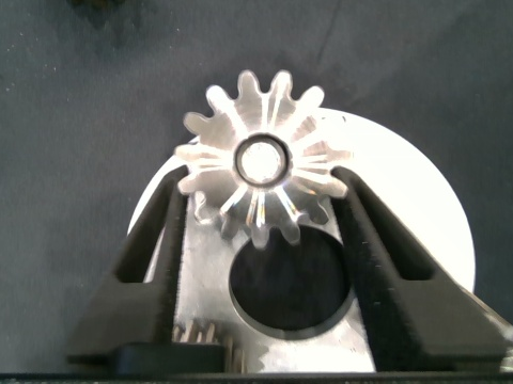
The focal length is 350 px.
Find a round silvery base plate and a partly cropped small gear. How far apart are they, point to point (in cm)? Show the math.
Round silvery base plate: at (390, 164), depth ≈ 12.0 cm
Partly cropped small gear: at (262, 159), depth ≈ 10.0 cm
Difference in the image plane ≈ 4.6 cm
Depth difference = 12.0 − 10.0 = 2.0 cm
Total distance = √(difference in the image plane² + depth difference²) = √(4.6² + 2.0²) = 5.0 cm
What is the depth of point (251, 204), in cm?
10.1
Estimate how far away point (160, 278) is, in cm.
7.7
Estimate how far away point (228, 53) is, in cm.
12.9
